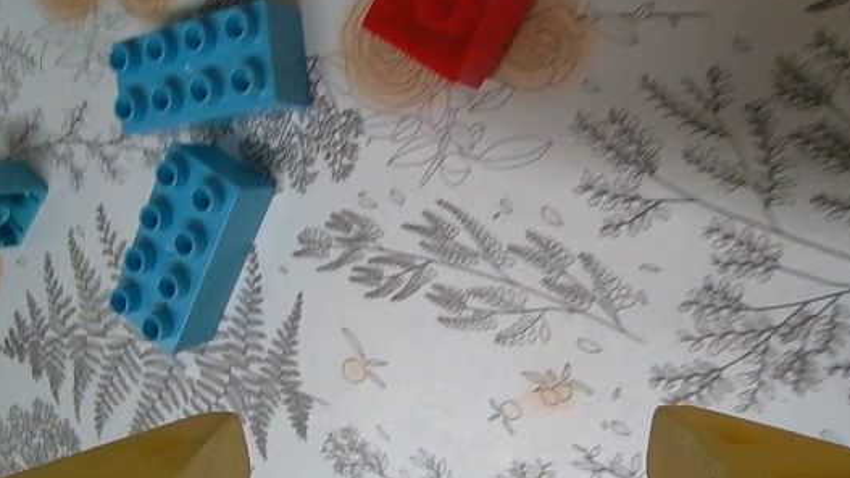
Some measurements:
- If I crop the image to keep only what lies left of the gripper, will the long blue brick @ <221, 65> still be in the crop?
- yes
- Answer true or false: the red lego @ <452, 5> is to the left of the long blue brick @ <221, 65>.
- false
